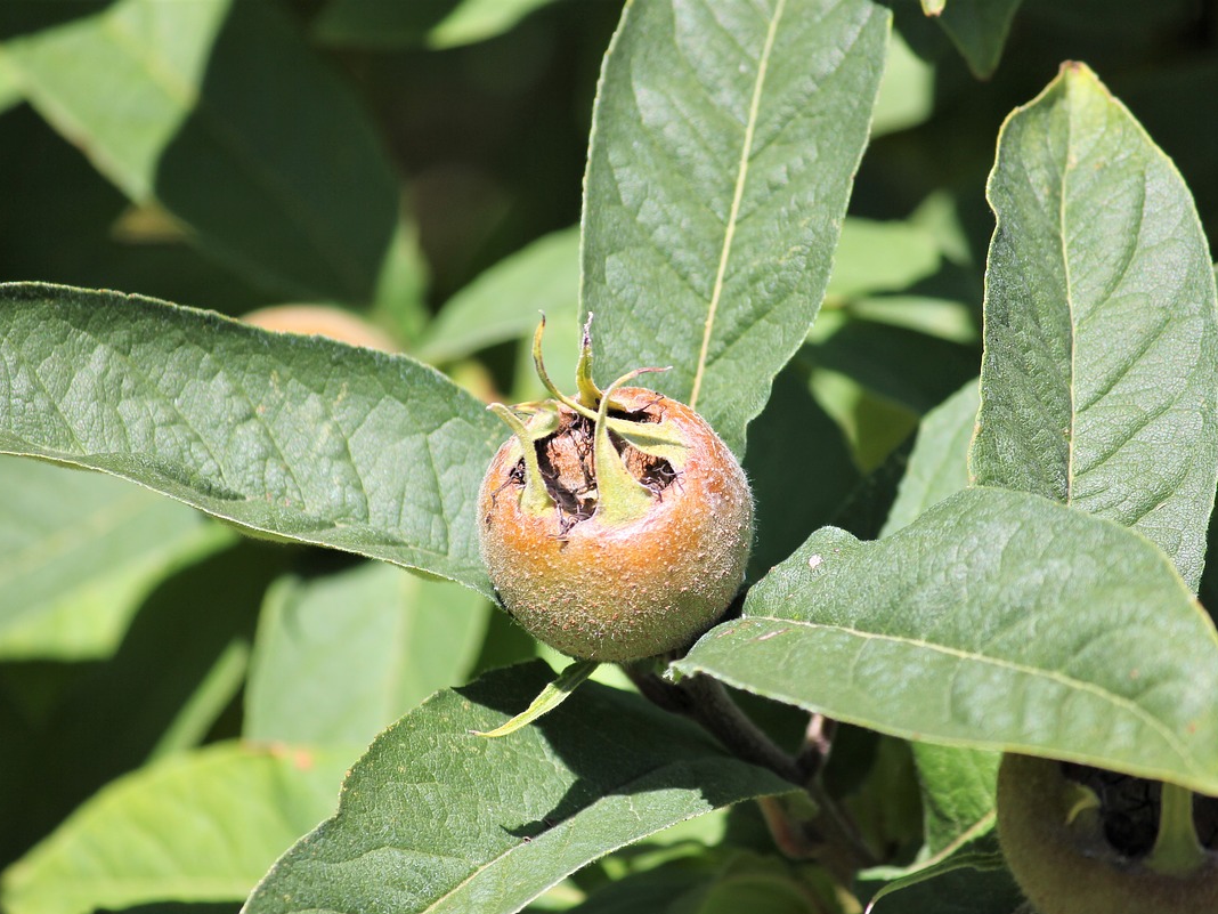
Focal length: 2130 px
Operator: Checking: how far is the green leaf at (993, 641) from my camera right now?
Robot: Approx. 0.231m
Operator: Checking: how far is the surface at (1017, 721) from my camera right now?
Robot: Approx. 0.221m
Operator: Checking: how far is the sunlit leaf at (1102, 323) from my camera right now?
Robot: Approx. 0.281m
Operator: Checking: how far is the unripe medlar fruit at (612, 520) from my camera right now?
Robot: Approx. 0.249m
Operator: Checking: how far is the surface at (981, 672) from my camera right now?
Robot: Approx. 0.229m
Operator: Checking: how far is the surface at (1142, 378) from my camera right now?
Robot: Approx. 0.277m
